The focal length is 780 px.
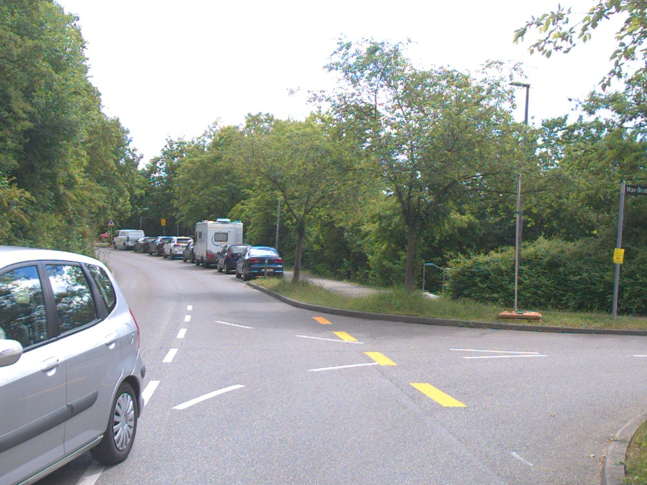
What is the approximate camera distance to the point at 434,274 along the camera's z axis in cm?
2809

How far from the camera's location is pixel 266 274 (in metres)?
32.2

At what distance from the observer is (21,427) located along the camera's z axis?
416 centimetres

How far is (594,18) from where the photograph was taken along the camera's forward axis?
5320 millimetres

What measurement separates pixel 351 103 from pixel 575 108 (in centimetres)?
1002

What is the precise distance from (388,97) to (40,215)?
35.4ft

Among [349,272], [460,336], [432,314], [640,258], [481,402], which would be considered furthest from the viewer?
[349,272]

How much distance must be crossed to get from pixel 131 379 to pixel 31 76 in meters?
13.1

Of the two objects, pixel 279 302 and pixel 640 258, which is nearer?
pixel 640 258

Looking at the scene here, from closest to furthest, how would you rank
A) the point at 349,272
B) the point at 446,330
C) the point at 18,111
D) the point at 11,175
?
the point at 446,330 → the point at 18,111 → the point at 11,175 → the point at 349,272

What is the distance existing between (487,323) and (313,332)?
12.9 feet

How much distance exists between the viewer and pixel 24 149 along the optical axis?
20.6 meters

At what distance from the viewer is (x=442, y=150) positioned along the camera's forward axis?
18.0 m

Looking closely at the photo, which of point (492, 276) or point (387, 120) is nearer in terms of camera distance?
point (387, 120)

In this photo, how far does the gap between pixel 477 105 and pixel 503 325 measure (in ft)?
18.4

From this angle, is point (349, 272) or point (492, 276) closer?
point (492, 276)

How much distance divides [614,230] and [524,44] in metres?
17.3

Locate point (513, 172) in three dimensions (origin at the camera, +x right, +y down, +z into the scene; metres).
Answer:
(4.60, -1.62, 19.01)

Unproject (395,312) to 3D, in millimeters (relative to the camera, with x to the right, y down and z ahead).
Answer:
(1654, 1526, 17921)

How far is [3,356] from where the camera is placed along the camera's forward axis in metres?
3.86

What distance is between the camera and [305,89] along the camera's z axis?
19701 mm

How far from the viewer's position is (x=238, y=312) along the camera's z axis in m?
19.0

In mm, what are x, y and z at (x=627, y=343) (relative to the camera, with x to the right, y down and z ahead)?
(5466, 1733, 14141)
